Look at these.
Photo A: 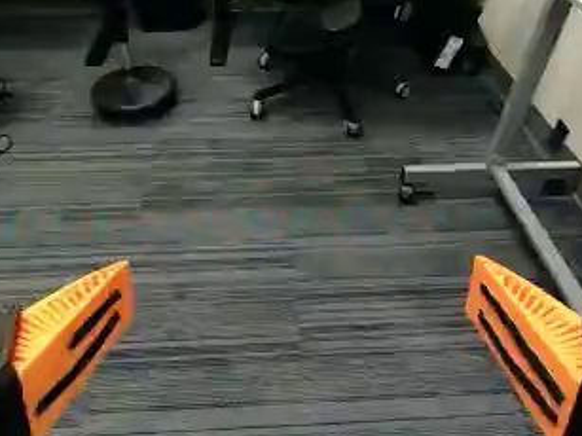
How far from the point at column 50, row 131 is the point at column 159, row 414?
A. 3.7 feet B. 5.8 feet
A.
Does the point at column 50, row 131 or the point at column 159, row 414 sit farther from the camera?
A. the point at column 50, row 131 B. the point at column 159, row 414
A.
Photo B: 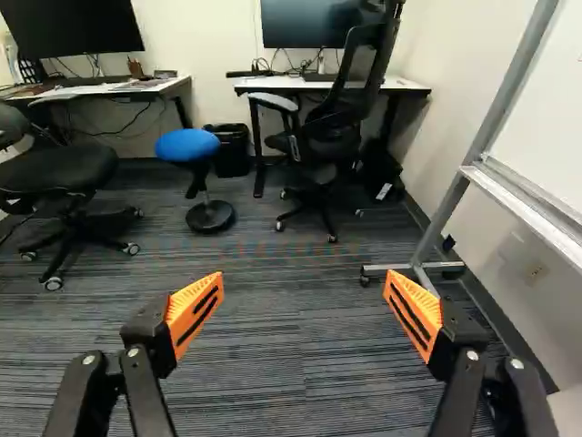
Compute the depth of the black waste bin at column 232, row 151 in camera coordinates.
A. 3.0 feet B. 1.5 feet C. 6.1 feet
C.
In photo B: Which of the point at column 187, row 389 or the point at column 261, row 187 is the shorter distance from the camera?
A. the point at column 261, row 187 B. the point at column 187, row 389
B.
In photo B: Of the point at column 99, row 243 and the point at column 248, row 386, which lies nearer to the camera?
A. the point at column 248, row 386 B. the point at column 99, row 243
A.
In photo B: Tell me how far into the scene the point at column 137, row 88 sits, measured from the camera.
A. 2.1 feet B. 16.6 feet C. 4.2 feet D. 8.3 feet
C.
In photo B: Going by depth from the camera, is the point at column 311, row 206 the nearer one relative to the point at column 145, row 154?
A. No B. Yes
B.
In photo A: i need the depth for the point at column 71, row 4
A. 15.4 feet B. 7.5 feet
B.
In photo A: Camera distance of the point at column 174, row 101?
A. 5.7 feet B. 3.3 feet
A.
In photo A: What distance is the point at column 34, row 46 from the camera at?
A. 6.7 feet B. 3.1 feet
A.
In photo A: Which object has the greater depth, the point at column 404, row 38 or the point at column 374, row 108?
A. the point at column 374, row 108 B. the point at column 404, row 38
B.
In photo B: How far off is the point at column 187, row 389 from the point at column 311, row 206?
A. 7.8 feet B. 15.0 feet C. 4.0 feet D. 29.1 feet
C.
